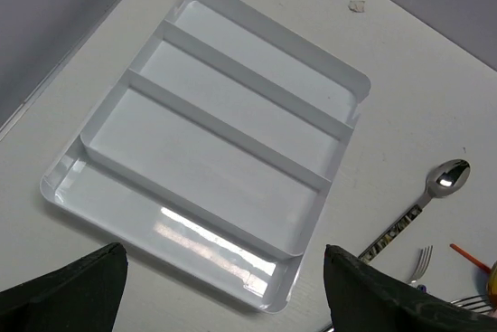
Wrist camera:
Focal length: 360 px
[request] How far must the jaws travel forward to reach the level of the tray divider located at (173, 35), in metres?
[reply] 0.357
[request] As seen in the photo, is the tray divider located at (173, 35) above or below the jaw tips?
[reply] above
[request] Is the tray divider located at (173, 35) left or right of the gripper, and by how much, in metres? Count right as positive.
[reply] -0.074
